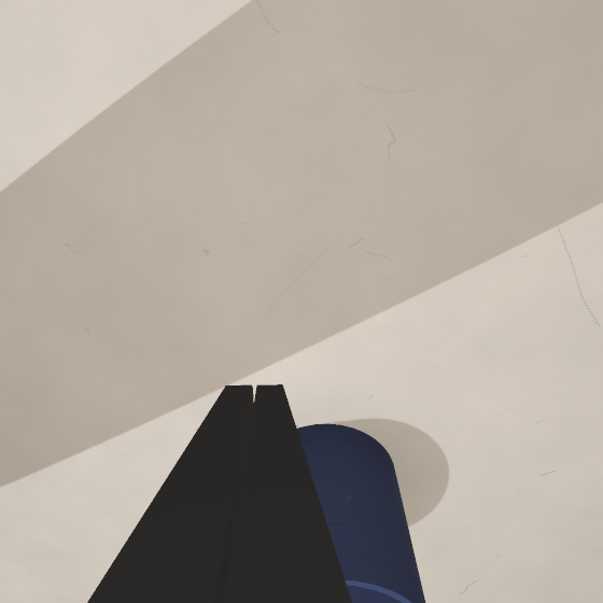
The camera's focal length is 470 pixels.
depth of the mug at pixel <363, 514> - 22 centimeters.
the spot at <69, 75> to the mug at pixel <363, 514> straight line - 23 centimeters.
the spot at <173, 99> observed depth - 20 centimeters.
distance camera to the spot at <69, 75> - 20 centimeters.
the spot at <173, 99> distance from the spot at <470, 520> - 30 centimeters.
